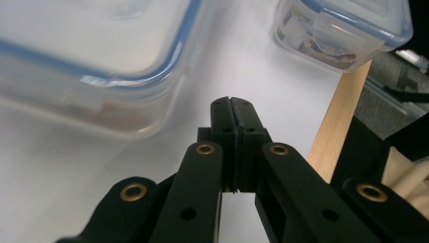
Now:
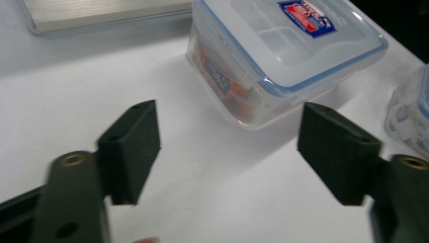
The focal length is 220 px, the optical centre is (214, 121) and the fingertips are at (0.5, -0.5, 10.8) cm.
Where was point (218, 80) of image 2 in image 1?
out of view
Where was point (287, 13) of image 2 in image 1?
out of view
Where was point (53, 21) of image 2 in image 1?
out of view
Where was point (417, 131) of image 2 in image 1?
[305, 29]
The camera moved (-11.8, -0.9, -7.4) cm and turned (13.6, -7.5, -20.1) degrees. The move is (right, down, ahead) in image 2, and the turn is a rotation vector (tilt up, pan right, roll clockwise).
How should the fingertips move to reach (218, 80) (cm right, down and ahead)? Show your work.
In image 1: out of view, so can't triangulate
Depth by eye ≈ 19.9 cm
Right of the camera = (x - centre x) · depth / focal length = (218 - 214) · 19.9 / 220 = 0.4 cm
Down from the camera = (y - centre y) · depth / focal length = (80 - 121) · 19.9 / 220 = -3.7 cm
Offset = (right, down, depth) - fingertips = (0.4, -3.7, 19.9) - (0.5, -0.5, 10.8) = (-0.1, -3.2, 9.1) cm
Is that point where the fingertips would close? no
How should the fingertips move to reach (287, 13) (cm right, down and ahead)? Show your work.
In image 1: out of view, so can't triangulate
Depth by eye ≈ 20.0 cm
Right of the camera = (x - centre x) · depth / focal length = (287 - 214) · 20.0 / 220 = 6.6 cm
Down from the camera = (y - centre y) · depth / focal length = (13 - 121) · 20.0 / 220 = -9.8 cm
Offset = (right, down, depth) - fingertips = (6.6, -9.8, 20.0) - (0.5, -0.5, 10.8) = (6.1, -9.3, 9.2) cm
Is that point where the fingertips would close? no
